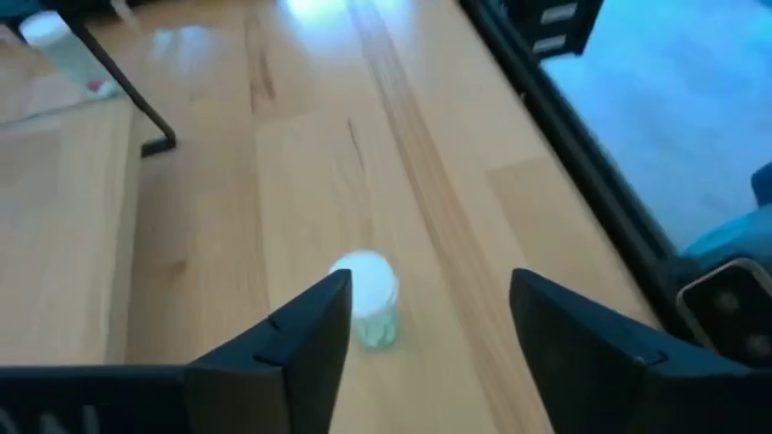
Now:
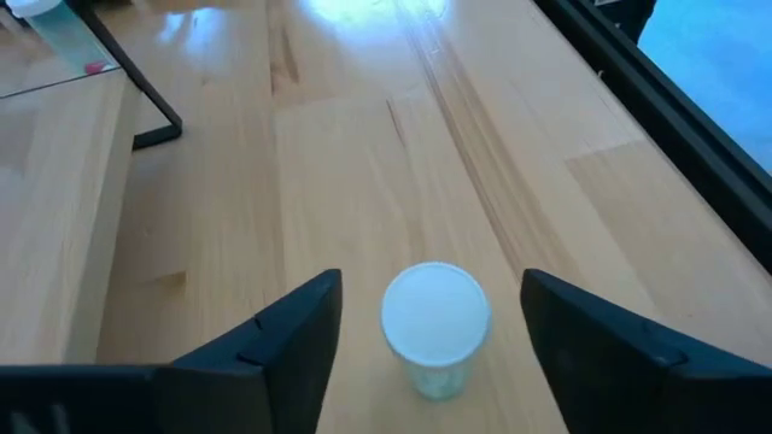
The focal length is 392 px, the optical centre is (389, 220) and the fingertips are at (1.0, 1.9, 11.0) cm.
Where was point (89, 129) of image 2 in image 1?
[106, 149]
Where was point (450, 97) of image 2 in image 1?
[399, 116]
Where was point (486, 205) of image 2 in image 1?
[422, 207]
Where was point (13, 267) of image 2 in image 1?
[61, 264]
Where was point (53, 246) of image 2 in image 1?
[89, 247]
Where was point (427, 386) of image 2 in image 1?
[368, 336]
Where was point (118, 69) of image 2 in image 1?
[123, 94]
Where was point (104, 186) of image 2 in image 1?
[123, 197]
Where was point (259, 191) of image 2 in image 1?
[243, 194]
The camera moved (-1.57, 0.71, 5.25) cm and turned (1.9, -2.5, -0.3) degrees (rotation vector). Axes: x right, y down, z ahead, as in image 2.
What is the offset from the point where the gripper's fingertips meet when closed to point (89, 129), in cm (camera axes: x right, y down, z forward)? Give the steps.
Same point in image 1: (106, 149)
Lens distortion: small
Without the rotation = (106, 149) rotated by (-1.9, 2.5, 0.3) degrees = (133, 163)
Disparity in x = 133 − 89 = 44 px
Pixels from centre = 133 − 389 = -256 px
Depth = (focal length × move right − pixels from centre × move ahead) ÷ disparity = (392 × (-1.57) − (-256) × 5.25) ÷ 44 = (-615.44 − (-1344)) ÷ 44 = 728.56 ÷ 44 = 16.6 cm
Right of the camera ≈ -12.9 cm
Down from the camera ≈ -3.9 cm
From the fingertips = (right, down, depth) − fingertips = (-12.9, -3.9, 16.6) − (1.0, 1.9, 11.0) = (-13.9, -5.8, 5.6) cm
Between the fingers? no
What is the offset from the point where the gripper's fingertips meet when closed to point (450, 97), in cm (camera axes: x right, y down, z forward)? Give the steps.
Same point in image 1: (399, 116)
Lens distortion: small
Without the rotation = (399, 116) rotated by (-1.9, 2.5, 0.3) degrees = (417, 130)
Disparity in x = 417 − 450 = -33 px
Pixels from centre = 417 − 389 = 28 px
Depth = (focal length × move right − pixels from centre × move ahead) ÷ disparity = (392 × (-1.57) − 28 × 5.25) ÷ (-33) = (-615.44 − 147) ÷ (-33) = -762.44 ÷ (-33) = 23.1 cm
Right of the camera = (x − centre x) × depth ÷ focal length = (450 − 389) × 23.1 ÷ 392 = 3.6 cm
Down from the camera = (y − centre y) × depth ÷ focal length = (97 − 220) × 23.1 ÷ 392 = -7.2 cm
From the fingertips = (right, down, depth) − fingertips = (3.6, -7.2, 23.1) − (1.0, 1.9, 11.0) = (2.6, -9.1, 12.1) cm
Between the fingers? no
